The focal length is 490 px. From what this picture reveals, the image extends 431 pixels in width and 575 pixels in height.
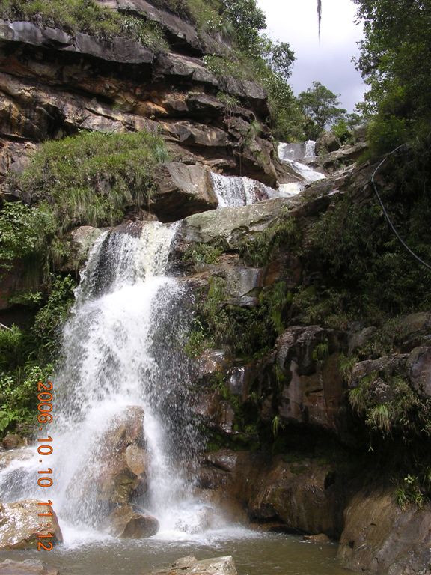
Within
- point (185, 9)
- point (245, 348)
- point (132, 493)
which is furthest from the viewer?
point (185, 9)

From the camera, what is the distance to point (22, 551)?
643 centimetres

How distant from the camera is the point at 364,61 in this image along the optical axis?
20250 millimetres

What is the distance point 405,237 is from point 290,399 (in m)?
3.95

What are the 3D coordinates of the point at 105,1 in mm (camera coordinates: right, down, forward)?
(-5121, -13336, 22828)

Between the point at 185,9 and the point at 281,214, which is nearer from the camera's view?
the point at 281,214

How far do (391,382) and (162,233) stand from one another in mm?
8591

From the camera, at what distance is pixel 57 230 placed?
14469mm

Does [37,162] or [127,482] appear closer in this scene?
[127,482]

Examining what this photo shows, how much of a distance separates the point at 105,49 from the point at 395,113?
1214 centimetres

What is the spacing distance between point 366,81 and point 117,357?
17563 mm

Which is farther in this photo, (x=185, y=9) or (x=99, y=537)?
(x=185, y=9)

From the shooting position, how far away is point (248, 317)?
10.2 meters

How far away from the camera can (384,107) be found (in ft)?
43.9

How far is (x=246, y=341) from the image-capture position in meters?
9.85

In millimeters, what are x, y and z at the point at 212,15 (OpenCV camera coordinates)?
(-141, -14611, 26250)

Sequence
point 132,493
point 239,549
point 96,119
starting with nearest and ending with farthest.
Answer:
point 239,549, point 132,493, point 96,119

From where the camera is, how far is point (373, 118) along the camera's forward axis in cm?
1536

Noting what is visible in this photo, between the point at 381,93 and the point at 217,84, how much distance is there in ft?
26.9

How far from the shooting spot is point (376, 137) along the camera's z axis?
37.7 ft

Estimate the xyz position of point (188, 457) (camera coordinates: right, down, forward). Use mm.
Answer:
(-487, 3108, 8961)

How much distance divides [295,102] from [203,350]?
98.5 feet

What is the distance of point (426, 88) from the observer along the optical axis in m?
12.1
